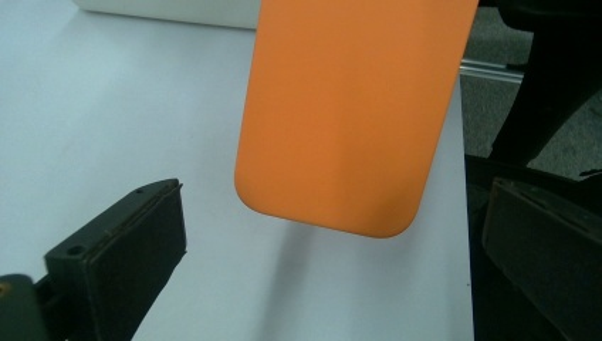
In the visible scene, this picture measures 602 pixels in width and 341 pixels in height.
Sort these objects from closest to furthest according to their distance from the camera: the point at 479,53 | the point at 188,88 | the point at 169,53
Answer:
the point at 188,88 < the point at 169,53 < the point at 479,53

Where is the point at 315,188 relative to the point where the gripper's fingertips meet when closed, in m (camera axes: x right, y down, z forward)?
(-0.004, -0.001, 0.008)

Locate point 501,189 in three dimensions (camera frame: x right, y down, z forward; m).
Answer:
(0.051, 0.005, 0.078)

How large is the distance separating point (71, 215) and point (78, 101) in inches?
4.05

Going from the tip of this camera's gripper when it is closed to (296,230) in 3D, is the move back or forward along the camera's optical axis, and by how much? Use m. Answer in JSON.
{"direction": "forward", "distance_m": 0.079}

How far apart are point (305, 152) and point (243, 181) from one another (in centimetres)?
2.7

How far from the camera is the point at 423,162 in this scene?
11.6cm

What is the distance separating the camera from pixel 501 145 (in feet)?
1.482

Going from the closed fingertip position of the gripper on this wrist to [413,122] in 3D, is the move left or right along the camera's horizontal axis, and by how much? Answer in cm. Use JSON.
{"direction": "right", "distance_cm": 3.1}

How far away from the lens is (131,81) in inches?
10.15

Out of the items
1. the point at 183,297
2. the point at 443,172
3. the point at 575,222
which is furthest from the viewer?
the point at 443,172

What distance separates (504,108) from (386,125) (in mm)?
1252

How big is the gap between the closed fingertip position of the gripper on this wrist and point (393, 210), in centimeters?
2.9

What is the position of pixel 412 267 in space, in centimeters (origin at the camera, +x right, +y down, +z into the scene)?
(6.5, 5.7, 18.0)

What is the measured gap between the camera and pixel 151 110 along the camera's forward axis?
24.2cm

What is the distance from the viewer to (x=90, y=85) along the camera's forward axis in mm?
256

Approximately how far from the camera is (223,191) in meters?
0.206

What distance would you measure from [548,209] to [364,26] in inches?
3.09

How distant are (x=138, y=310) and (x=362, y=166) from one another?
0.085 meters

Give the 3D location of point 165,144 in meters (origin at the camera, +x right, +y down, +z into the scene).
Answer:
(-0.100, -0.019, 0.226)

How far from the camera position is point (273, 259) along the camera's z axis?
0.183 m

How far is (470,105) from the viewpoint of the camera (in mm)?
1130

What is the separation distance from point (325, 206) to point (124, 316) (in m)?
0.078

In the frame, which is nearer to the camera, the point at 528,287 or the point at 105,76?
the point at 528,287

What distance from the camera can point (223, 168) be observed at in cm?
21.5

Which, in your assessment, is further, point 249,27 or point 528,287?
point 249,27

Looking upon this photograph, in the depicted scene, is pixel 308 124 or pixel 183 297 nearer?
pixel 308 124
